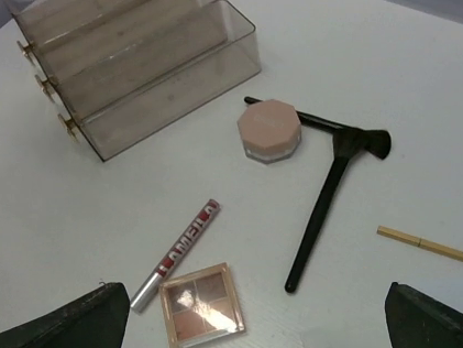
Prompt: From the camera's view, which of right or left makes the statement 'the round pink compact lies to the ___ of the red tube' untrue?
Response: left

Prompt: If the camera image is displayed rotated a half-turn, which side, left or right, would the round pink compact be on relative to the red tube?
Response: left

